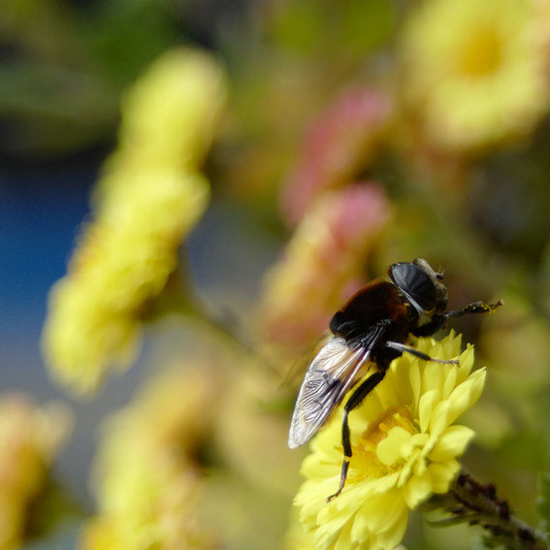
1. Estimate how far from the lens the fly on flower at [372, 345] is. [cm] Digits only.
7.5
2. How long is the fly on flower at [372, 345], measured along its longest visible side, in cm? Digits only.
1.5
